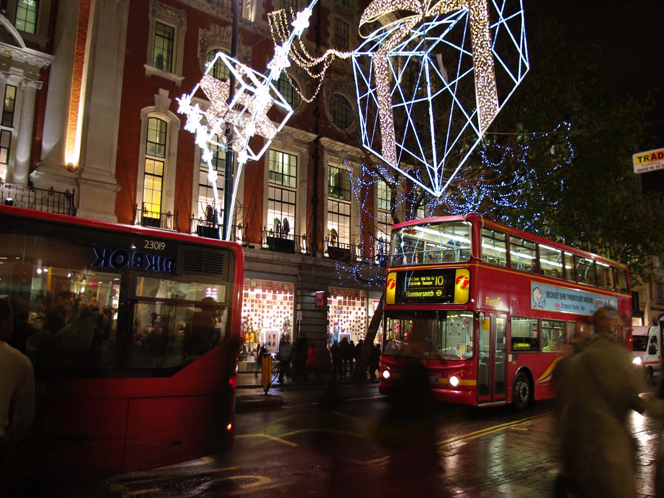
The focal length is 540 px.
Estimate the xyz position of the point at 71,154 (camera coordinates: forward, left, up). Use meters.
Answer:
(17.82, 8.69, 3.16)

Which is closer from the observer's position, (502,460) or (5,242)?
(5,242)

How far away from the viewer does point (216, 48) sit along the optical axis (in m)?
22.2

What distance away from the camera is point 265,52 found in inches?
926

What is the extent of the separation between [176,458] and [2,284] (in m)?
2.81

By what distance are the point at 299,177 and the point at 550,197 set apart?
1083 centimetres

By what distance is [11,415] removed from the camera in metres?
3.51

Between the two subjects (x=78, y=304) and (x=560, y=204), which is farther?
(x=560, y=204)

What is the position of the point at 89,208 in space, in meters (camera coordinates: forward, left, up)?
(17.57, 7.96, 1.33)

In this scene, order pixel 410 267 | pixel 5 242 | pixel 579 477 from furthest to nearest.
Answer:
pixel 410 267, pixel 5 242, pixel 579 477

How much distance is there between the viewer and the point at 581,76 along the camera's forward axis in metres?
23.6

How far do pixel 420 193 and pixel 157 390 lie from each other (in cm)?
1658

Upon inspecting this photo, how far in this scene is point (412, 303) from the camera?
1210 centimetres

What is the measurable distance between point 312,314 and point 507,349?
11804 millimetres

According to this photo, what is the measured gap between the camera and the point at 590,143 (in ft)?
80.0

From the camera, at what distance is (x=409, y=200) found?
24268 millimetres

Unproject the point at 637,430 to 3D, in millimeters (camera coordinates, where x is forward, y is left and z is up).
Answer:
(10109, -5694, -3392)

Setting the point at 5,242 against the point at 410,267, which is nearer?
the point at 5,242

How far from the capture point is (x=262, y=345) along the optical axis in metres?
21.8

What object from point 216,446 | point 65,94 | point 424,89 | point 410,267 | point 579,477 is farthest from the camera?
point 424,89

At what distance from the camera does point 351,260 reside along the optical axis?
24780 millimetres

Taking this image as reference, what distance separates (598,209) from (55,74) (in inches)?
891

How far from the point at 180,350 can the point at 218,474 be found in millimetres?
1626
